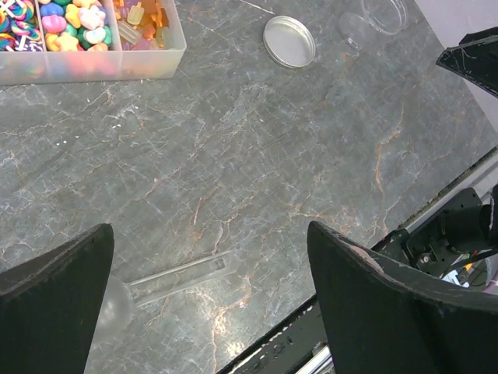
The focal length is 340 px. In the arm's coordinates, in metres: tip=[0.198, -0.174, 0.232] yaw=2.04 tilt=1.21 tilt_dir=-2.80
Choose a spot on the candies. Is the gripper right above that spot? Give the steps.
Candies: pixel (64, 15)
Where the gripper would land: (140, 267)
Error right in the picture ≈ -0.101 m
Error up in the picture ≈ 0.255 m
Picture right, in the arm's axes = (cos(yaw), sin(yaw)) = (cos(2.04), sin(2.04)) = (-0.452, 0.892)
Picture up, in the arm's axes = (-sin(yaw), cos(yaw)) = (-0.892, -0.452)
Move = error right · picture right + error up · picture up = -0.101 · (-0.452, 0.892) + 0.255 · (-0.892, -0.452) = (-0.182, -0.205) m
New position = tip + move = (0.198, -0.174) + (-0.182, -0.205) = (0.016, -0.379) m
Length of the move = √((-0.182)² + (-0.205)²) = 0.274 m
Lined up (within 0.02 m)? 0.274 ≥ 0.02, so no
